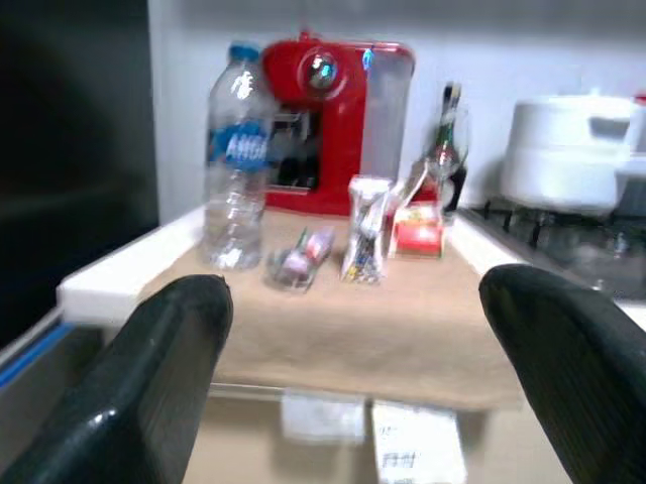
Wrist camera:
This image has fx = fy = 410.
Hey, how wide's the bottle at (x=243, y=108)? It's about 5.3 cm across.
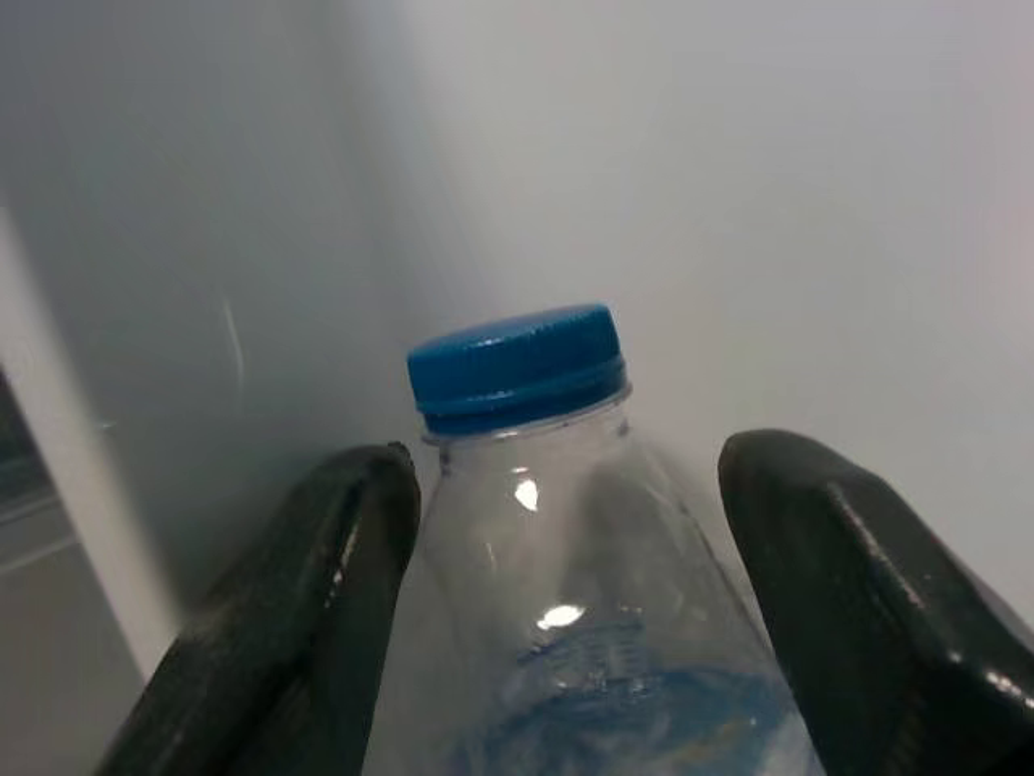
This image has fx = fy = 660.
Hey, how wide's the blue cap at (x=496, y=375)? It's about 1.4 cm across.
